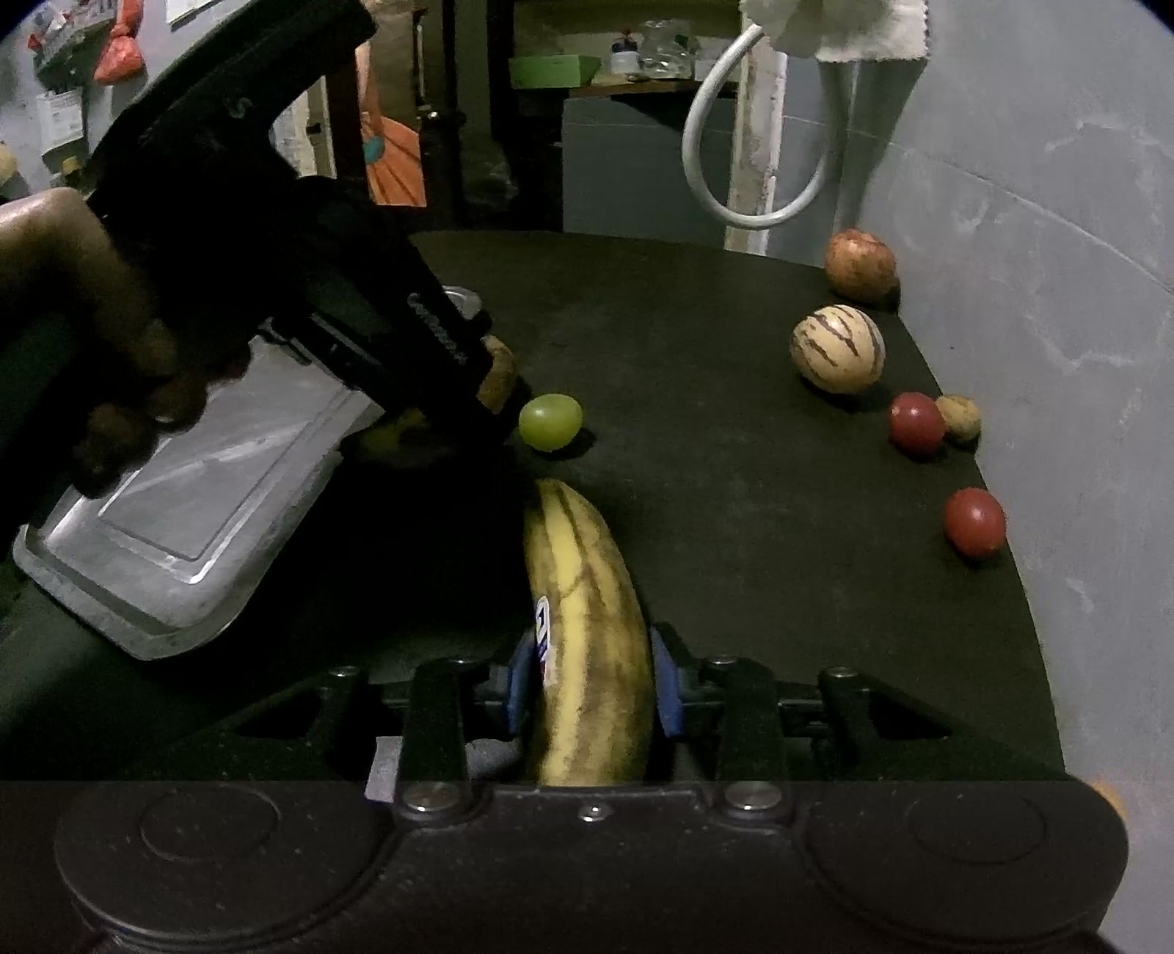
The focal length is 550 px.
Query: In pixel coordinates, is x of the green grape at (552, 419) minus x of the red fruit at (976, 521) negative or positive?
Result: negative
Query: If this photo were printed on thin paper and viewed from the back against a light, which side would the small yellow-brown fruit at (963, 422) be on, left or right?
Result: left
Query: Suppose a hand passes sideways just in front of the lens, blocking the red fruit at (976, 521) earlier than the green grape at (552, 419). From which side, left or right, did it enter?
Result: right
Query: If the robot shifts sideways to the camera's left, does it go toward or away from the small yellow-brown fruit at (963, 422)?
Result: away from
